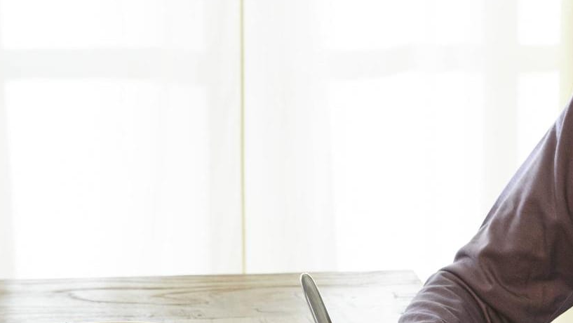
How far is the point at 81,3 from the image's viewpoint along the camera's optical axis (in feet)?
8.84

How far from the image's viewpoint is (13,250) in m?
2.74

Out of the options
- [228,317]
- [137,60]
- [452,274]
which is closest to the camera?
[452,274]

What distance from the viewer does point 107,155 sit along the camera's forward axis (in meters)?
2.74

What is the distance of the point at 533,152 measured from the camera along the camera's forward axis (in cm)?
124

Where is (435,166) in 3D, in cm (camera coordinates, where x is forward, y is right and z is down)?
(280, 37, 1)

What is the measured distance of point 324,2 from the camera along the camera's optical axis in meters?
2.72

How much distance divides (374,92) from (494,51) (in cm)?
31

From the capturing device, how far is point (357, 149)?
2.79 m

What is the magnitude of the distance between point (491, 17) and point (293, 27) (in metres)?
0.49

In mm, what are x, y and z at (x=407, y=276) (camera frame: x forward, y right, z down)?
(1605, 173, 164)

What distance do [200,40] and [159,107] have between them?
19 centimetres

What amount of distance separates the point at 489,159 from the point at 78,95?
1.01 m

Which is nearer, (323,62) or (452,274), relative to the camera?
(452,274)

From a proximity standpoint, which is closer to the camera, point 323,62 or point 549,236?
point 549,236

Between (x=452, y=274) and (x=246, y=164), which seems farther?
(x=246, y=164)

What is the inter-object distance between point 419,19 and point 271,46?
368mm

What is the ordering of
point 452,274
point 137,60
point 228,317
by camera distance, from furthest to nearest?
1. point 137,60
2. point 228,317
3. point 452,274

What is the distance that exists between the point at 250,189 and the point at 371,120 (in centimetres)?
34

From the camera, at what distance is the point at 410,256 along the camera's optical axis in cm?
282

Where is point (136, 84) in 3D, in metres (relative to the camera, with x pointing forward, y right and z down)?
(2.72, -0.35, -0.18)

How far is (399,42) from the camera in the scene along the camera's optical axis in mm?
2761

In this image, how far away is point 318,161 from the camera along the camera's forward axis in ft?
9.10
